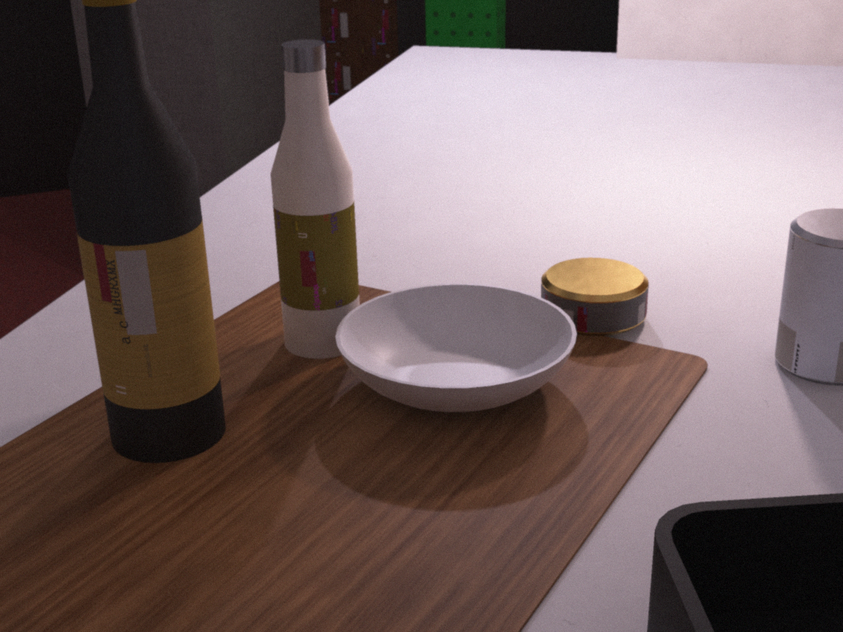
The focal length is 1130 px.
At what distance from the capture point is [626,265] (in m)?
0.914

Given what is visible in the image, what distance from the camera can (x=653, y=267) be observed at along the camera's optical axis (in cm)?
100.6

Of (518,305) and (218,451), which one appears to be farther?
(518,305)

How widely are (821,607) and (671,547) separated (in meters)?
0.115

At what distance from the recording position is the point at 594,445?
2.401ft

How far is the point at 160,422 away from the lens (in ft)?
2.340

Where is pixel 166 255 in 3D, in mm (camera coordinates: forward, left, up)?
(672, 152, 36)

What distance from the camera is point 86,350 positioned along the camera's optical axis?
0.883 metres

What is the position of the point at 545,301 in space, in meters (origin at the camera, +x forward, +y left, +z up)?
(0.838, -0.092, 0.011)

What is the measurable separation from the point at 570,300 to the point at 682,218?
11.88 inches

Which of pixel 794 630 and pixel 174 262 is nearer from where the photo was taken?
pixel 794 630

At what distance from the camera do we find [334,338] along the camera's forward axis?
85.0cm

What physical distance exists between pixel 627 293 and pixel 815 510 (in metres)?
0.333

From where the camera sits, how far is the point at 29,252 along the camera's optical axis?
10.005 ft

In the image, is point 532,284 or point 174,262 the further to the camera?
point 532,284

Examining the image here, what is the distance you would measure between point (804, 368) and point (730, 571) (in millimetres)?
278

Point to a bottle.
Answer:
[143, 254]

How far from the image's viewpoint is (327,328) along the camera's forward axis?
84.5cm
